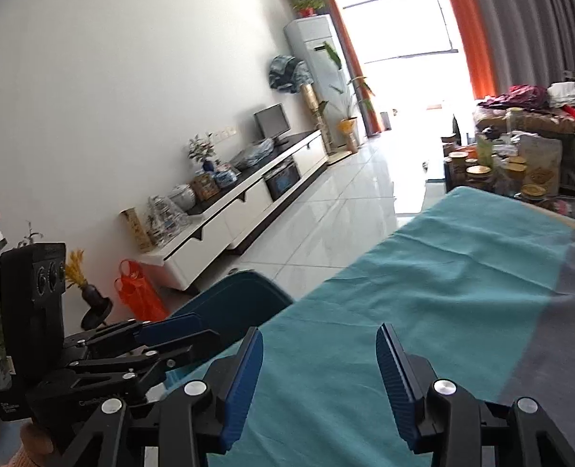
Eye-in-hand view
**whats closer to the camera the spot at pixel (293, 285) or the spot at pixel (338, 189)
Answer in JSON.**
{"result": "spot at pixel (293, 285)"}

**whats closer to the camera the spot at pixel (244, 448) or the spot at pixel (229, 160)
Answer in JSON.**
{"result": "spot at pixel (244, 448)"}

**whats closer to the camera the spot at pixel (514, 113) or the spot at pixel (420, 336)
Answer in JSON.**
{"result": "spot at pixel (420, 336)"}

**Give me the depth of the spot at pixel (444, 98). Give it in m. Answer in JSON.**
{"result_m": 3.31}

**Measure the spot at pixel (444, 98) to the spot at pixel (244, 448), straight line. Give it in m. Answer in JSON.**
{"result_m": 4.33}

